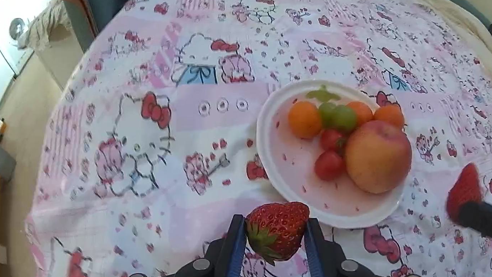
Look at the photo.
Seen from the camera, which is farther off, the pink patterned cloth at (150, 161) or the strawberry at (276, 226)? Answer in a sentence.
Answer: Depth comparison of the pink patterned cloth at (150, 161) and the strawberry at (276, 226): the farther is the pink patterned cloth.
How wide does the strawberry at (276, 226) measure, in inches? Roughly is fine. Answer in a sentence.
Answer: The estimated width of the strawberry at (276, 226) is 1 in.
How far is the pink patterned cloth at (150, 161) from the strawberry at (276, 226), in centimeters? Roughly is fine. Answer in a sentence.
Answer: The Euclidean distance from the pink patterned cloth at (150, 161) to the strawberry at (276, 226) measures 18 cm.
